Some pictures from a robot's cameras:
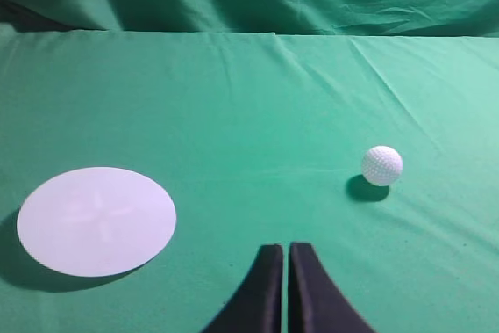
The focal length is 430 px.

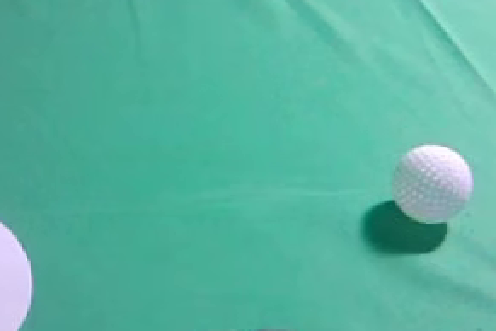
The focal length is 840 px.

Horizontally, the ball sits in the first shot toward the right.
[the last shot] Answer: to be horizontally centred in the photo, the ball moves left.
